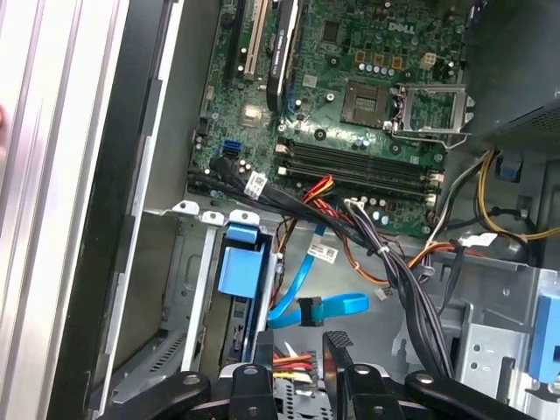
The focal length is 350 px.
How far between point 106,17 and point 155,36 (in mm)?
243

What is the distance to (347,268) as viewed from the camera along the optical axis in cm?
35.5

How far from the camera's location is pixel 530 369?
0.188 m

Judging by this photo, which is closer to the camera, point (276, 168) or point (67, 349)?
point (67, 349)

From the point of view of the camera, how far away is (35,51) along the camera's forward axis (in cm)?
36.5

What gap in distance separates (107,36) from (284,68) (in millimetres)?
220

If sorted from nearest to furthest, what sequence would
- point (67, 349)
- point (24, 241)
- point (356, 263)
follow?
point (67, 349), point (356, 263), point (24, 241)

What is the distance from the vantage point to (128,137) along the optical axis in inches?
7.26

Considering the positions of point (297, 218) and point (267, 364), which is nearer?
point (267, 364)

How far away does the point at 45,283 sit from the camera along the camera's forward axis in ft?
1.178

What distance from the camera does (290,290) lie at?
286 mm

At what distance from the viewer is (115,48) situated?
0.366 metres

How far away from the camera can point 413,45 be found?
343mm

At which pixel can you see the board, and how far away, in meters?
(350, 95), 0.343 meters

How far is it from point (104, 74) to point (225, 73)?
0.440 feet

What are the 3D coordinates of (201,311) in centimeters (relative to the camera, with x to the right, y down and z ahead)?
(-4.4, 5.7, 20.2)

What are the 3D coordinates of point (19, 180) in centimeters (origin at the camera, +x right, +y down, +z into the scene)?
(-27.2, -3.5, 36.2)

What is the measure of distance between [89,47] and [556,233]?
1.584ft
